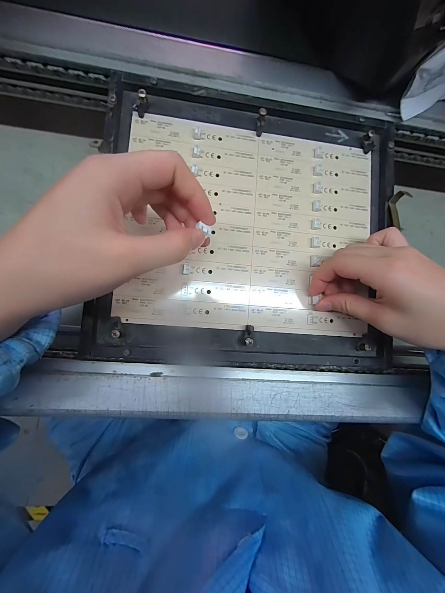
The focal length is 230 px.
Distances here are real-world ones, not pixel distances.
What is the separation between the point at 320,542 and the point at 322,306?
0.204 metres

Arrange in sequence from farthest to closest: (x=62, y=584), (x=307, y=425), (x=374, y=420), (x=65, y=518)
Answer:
1. (x=307, y=425)
2. (x=374, y=420)
3. (x=65, y=518)
4. (x=62, y=584)

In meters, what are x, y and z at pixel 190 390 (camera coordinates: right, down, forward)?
(-0.029, 0.086, 0.212)

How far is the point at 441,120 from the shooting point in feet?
0.892

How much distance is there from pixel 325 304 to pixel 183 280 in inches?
5.54

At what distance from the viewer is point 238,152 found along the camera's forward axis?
24.4cm

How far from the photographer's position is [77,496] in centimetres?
21.4

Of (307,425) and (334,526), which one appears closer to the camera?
(334,526)

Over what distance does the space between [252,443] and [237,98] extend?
416mm

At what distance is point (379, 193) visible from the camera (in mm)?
256

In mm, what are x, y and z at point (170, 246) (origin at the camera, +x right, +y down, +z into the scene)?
(-30, -29, 135)

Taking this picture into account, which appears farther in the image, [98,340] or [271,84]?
[271,84]

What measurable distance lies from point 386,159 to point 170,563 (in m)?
0.431

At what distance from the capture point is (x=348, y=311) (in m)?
0.212

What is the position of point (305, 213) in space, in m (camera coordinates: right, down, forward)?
(0.089, -0.088, 0.248)

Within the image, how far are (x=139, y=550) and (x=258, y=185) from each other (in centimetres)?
33.6

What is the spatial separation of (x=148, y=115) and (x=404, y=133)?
29.3cm

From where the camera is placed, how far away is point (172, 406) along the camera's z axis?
0.682 feet

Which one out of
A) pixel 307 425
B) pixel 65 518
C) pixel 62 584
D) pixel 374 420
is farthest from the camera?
pixel 307 425

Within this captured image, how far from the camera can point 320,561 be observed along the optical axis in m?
0.187

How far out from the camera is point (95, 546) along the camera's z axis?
17.2 centimetres

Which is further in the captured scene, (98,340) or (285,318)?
(285,318)

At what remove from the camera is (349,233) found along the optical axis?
0.832ft
